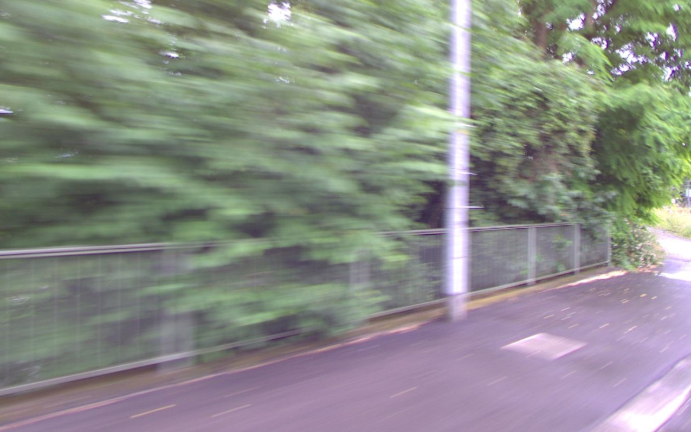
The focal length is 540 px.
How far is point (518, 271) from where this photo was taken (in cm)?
875

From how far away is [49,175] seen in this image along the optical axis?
335 centimetres

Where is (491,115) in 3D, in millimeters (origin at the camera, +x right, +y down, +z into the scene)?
(2421, -1635, 9161)

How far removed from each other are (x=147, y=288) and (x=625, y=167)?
1231 cm

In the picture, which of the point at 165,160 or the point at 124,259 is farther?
the point at 165,160

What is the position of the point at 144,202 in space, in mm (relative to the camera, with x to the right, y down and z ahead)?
(-1588, -97, 4155)

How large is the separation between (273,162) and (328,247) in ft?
2.89

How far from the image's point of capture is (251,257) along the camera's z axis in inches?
190

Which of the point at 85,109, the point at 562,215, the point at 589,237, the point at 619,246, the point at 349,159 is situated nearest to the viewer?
the point at 85,109

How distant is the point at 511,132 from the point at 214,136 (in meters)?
5.91

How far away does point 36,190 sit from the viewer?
3.56 meters

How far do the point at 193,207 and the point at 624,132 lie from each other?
1030cm

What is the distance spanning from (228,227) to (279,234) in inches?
23.2

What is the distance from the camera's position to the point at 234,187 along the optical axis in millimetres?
4523

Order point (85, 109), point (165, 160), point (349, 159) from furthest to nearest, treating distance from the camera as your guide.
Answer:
point (349, 159) > point (165, 160) > point (85, 109)

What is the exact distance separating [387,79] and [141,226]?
127 inches

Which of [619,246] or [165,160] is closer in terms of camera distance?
[165,160]

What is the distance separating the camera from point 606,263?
12137mm

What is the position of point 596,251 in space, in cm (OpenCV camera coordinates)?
(509, 68, 1139)

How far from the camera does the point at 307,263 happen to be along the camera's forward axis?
5276mm

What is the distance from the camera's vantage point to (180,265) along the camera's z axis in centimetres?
422

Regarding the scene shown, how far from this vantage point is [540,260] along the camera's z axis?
30.7ft

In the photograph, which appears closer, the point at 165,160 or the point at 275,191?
the point at 165,160
